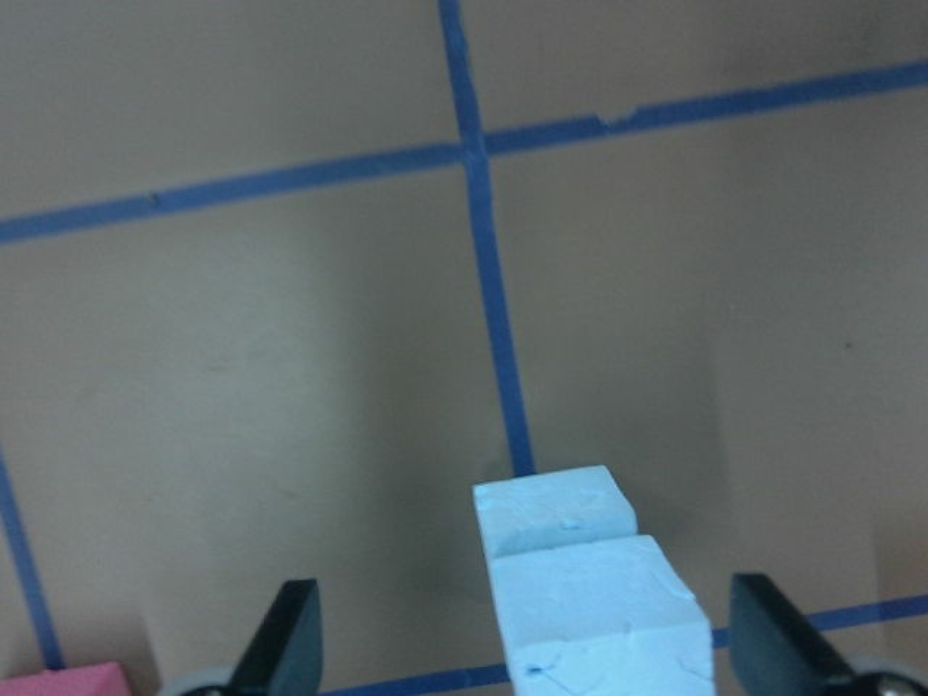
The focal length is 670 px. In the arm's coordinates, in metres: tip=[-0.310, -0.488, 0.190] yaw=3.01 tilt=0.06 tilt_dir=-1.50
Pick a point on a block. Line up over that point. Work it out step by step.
Block: at (574, 506)
Spot straight below the gripper: (502, 459)
Offset right in the picture ≈ 0.029 m
Offset up in the picture ≈ -0.012 m
Picture right, in the arm's axes = (cos(yaw), sin(yaw)) = (cos(3.01), sin(3.01)) = (-0.991, 0.131)
Picture up, in the arm's axes = (-sin(yaw), cos(yaw)) = (-0.131, -0.991)
Move = offset right × picture right + offset up × picture up = 0.029 × (-0.991, 0.131) + (-0.012) × (-0.131, -0.991) = (-0.027, 0.016) m
Target = tip + move = (-0.310, -0.488) + (-0.027, 0.016) = (-0.337, -0.472) m
Length of the move = √((-0.027)² + 0.016²) = 0.031 m
Already lined up (within 0.02 m)? 0.031 ≥ 0.02, so no
